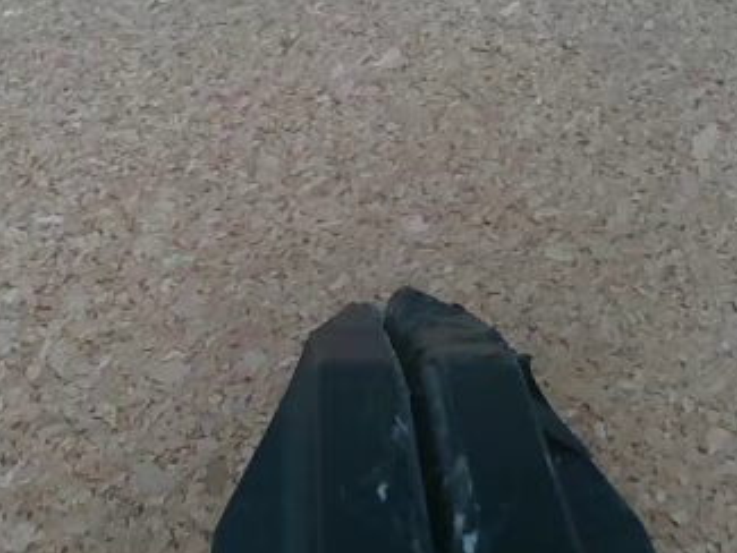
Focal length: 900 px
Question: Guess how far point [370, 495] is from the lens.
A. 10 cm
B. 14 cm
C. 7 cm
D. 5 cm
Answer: C

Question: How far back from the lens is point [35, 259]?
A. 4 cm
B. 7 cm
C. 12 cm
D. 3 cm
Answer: C

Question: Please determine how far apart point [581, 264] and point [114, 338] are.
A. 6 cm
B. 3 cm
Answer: A

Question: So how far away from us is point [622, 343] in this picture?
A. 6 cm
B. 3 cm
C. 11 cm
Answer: C

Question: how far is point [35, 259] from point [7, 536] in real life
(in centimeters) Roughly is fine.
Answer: 4 cm

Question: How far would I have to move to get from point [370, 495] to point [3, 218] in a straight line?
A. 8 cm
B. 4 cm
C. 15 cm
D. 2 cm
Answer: A

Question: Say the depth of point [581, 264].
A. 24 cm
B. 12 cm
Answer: B

